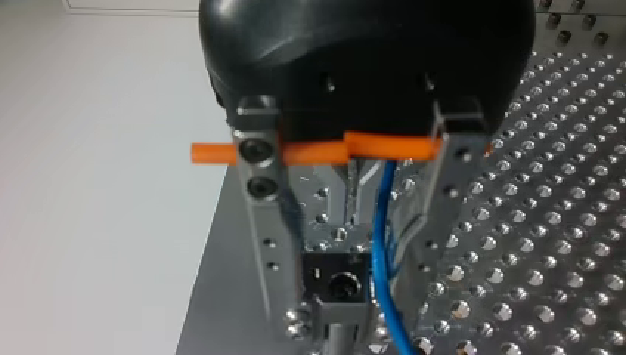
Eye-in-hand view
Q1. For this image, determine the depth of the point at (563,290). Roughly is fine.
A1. 0.23 meters.

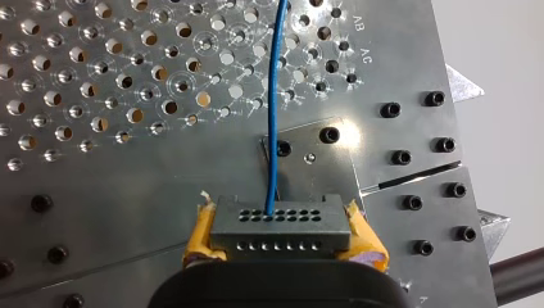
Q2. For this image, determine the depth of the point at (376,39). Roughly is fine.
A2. 0.24 meters.

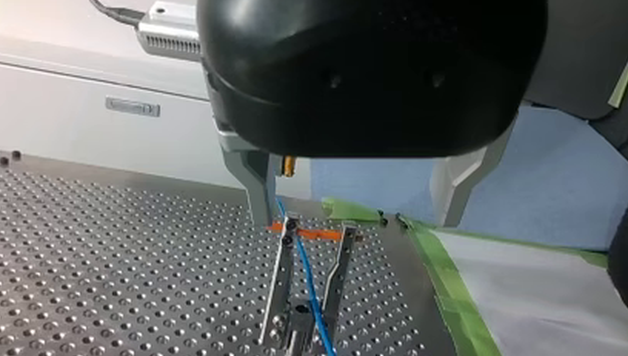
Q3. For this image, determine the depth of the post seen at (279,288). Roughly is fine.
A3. 0.20 meters.

